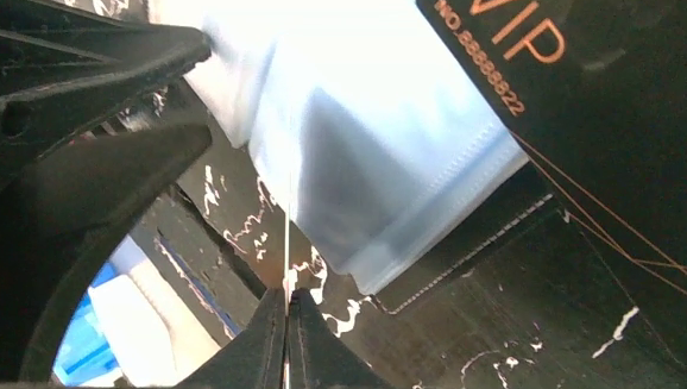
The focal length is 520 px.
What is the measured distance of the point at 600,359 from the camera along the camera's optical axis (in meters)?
0.13

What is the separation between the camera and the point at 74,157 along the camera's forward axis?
182mm

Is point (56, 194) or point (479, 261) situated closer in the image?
point (479, 261)

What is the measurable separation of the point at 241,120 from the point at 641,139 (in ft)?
0.42

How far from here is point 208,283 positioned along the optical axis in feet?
1.13

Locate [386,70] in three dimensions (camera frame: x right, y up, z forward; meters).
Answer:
(0.010, 0.028, 0.123)

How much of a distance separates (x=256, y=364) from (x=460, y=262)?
3.04 inches

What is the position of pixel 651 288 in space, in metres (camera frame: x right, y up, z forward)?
(0.054, -0.017, 0.095)

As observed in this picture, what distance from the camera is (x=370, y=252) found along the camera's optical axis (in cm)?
15.8

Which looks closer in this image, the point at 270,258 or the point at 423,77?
the point at 423,77

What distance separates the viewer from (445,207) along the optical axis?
0.425 feet

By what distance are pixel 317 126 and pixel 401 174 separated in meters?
0.03

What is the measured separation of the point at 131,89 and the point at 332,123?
0.06 meters

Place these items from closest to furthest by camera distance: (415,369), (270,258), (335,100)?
(335,100), (415,369), (270,258)

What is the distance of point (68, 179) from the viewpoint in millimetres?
174

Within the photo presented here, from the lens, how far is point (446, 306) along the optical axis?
0.17 meters

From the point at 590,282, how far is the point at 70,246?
5.74 inches

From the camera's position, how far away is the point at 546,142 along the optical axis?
9.6cm

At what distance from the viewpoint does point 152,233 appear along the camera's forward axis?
37.8cm

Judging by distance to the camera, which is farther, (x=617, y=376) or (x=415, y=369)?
(x=415, y=369)

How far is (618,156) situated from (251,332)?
0.07 m

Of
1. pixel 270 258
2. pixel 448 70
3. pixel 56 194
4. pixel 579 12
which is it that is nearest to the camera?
pixel 579 12

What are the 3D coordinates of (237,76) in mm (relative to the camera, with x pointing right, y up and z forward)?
(-36, 39, 173)
